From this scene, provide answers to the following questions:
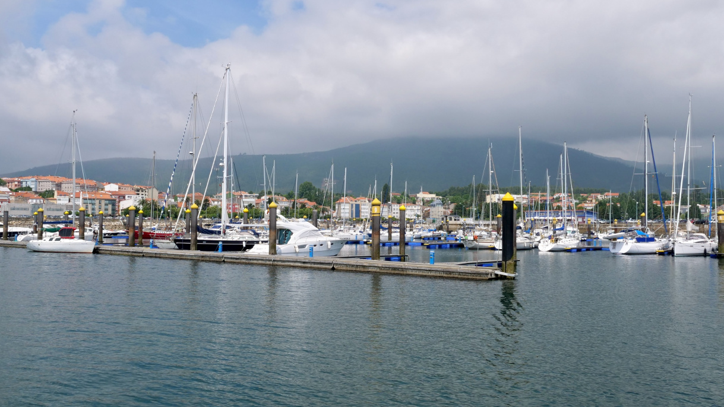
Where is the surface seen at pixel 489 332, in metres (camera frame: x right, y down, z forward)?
(4.12, 4.19, 18.40)

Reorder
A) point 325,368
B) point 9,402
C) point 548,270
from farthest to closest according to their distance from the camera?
point 548,270
point 325,368
point 9,402

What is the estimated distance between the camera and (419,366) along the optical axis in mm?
14361

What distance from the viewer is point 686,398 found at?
12229 mm

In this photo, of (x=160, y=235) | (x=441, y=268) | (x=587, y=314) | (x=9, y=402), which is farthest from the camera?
(x=160, y=235)

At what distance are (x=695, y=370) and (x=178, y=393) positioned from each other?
41.1 feet

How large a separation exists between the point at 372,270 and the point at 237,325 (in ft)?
54.6

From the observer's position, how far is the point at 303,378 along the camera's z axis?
13.3 metres

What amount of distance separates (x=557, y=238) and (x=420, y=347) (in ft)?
184

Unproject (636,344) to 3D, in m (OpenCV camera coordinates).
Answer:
(8.26, 4.25, 17.06)

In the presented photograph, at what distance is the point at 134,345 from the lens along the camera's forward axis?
16.1m

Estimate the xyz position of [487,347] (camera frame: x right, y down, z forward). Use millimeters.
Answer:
(3634, 4180, 16385)

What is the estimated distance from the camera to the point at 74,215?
7388 cm

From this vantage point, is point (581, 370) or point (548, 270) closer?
point (581, 370)

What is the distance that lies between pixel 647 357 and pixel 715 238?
58172 mm

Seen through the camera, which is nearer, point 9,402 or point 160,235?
point 9,402

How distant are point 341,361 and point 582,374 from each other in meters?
5.99

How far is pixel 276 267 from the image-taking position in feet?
124

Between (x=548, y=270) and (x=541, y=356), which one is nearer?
(x=541, y=356)

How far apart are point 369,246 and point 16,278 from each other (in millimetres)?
52857

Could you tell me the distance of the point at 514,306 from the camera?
2359 centimetres

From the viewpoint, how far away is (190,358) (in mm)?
14830

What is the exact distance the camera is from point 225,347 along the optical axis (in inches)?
630
